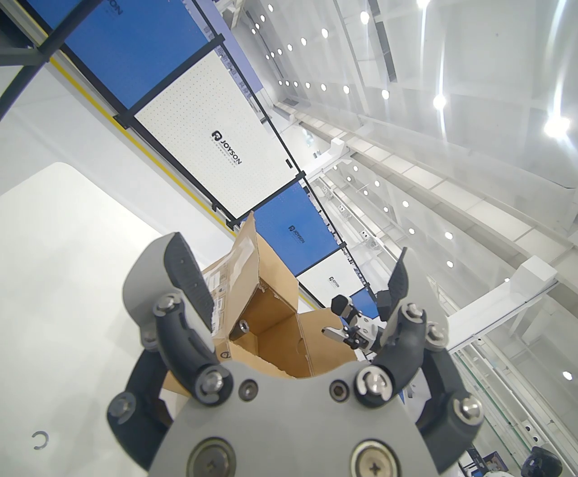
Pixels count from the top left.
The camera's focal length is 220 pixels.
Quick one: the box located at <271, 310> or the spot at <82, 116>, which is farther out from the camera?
spot at <82, 116>
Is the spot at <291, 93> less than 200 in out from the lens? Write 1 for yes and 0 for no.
0
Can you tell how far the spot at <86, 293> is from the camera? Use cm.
33.2
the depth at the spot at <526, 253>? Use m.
4.378
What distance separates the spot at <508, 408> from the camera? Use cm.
528.7
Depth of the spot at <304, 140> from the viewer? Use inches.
315.9
